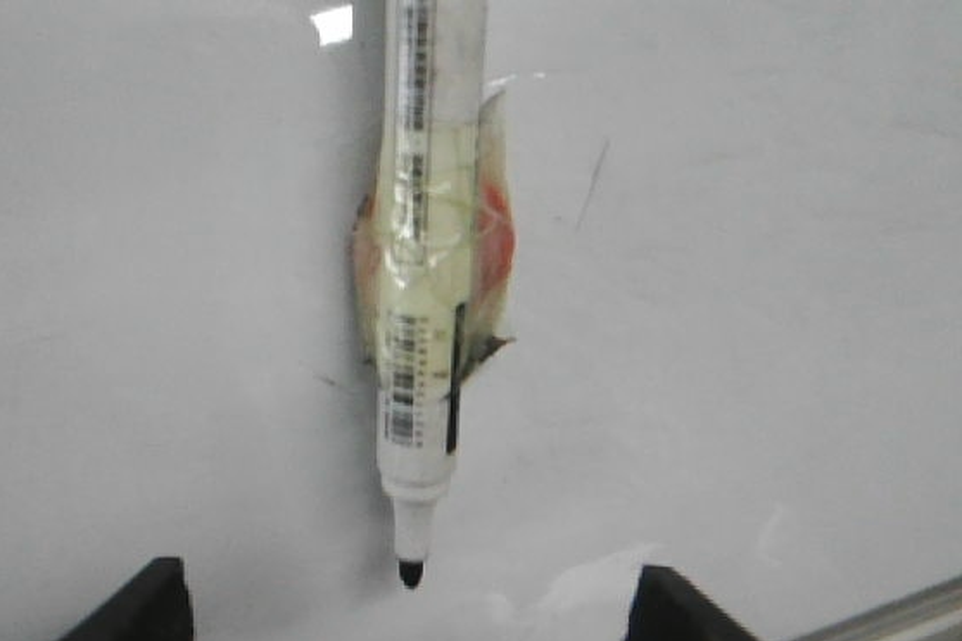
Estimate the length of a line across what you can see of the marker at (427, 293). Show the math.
Physical span ≈ 1.6 cm
Edge pixels: (377, 291), (470, 295)
Apparent span = √((470 − 377)² + (295 − 291)²) = 93 px
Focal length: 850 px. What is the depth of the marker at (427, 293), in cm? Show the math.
Depth = focal length × physical span ÷ apparent span = 850 × 1.6 ÷ 93 = 14.6 cm
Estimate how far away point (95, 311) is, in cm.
15.2
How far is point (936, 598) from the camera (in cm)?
21.8
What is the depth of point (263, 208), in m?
0.152
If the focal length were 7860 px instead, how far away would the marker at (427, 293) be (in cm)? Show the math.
Depth = focal length × physical span ÷ apparent span = 7860 × 1.6 ÷ 93 = 135.2 cm
